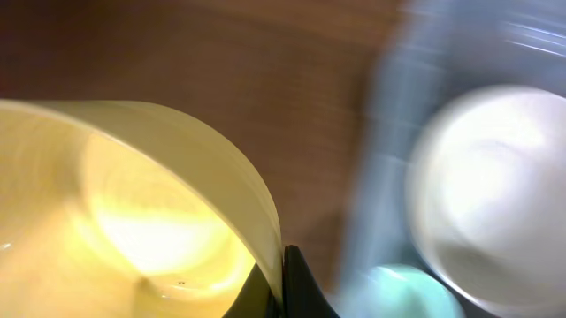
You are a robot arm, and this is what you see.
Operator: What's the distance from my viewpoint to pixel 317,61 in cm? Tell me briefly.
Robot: 33.9 centimeters or so.
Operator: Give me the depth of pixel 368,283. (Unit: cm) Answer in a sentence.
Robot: Pixel 368,283 sits about 32.6 centimeters away.
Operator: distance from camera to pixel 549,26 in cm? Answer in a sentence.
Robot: It's roughly 35.6 centimeters from the lens.
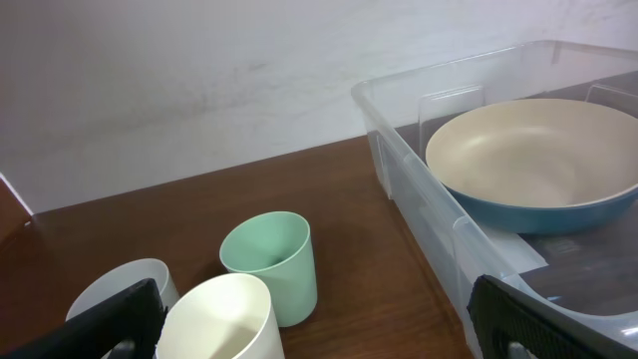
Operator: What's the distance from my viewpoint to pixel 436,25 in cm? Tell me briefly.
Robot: 55.7 centimeters or so.
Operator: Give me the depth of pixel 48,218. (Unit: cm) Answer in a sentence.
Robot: Pixel 48,218 sits about 61.1 centimeters away.
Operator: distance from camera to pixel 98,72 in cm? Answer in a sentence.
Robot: It's roughly 53.4 centimeters from the lens.
